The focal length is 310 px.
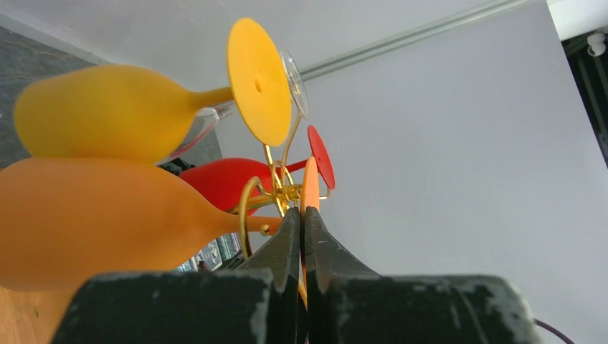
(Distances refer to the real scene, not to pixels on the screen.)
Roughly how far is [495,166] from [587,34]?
6.254 feet

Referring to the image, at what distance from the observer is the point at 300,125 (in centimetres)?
88.8

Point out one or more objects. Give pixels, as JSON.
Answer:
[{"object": "orange wine glass", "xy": [93, 222]}]

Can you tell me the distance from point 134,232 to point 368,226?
76.3 cm

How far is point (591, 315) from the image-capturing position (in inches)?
29.51

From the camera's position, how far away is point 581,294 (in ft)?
2.471

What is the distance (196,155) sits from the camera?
753mm

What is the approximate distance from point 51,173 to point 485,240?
0.889m

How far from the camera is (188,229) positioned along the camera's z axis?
14.4 centimetres

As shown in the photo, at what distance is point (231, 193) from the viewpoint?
33.5cm

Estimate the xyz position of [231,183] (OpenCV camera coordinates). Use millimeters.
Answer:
(-84, 11, 338)

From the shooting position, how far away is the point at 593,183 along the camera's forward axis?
29.61 inches

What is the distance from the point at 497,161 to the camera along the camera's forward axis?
792mm

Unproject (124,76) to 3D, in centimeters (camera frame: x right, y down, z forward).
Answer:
(-11.5, -6.0, 19.1)

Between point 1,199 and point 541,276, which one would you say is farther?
point 541,276

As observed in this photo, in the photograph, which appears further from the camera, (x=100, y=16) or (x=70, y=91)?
(x=100, y=16)

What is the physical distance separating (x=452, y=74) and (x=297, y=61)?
41.2 centimetres

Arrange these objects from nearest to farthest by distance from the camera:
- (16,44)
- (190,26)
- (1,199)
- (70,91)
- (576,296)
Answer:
(1,199), (70,91), (16,44), (190,26), (576,296)
